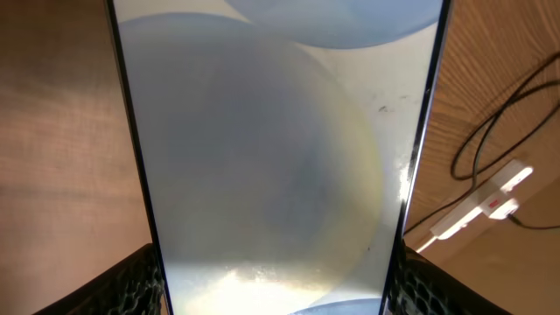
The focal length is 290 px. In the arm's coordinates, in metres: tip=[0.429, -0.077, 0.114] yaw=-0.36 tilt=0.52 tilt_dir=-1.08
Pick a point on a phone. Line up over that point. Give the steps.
Phone: pixel (278, 87)
Where the gripper would land: (278, 258)
Error right in the image ≈ 0.007 m
Error up in the image ≈ 0.054 m
Image right, in the arm's axes = (cos(yaw), sin(yaw)) = (cos(-0.36), sin(-0.36)) = (0.936, -0.352)
Image up, in the arm's axes = (-sin(yaw), cos(yaw)) = (0.352, 0.936)
Move = error right × image right + error up × image up = 0.007 × (0.936, -0.352) + 0.054 × (0.352, 0.936) = (0.026, 0.048) m
Target = tip + move = (0.429, -0.077) + (0.026, 0.048) = (0.455, -0.029) m
Distance to move = √(0.026² + 0.048²) = 0.055 m
Lined up before moving (within 0.02 m)? 0.055 ≥ 0.02, so no
